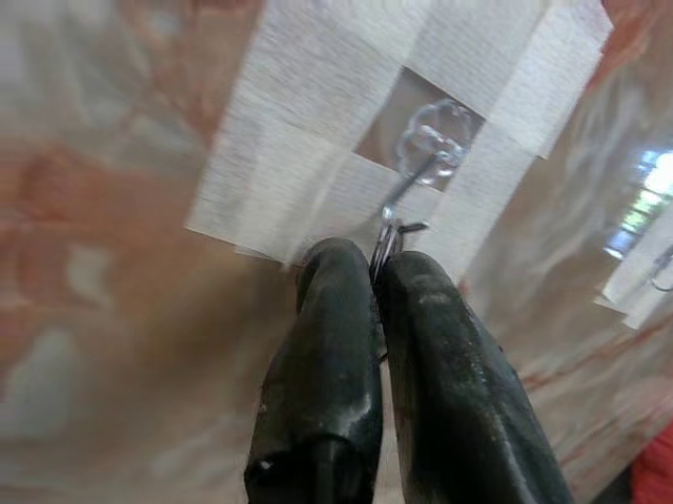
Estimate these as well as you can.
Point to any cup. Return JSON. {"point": null}
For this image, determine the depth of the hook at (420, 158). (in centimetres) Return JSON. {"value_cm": 11.1}
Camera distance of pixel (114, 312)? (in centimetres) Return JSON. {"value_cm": 9.4}
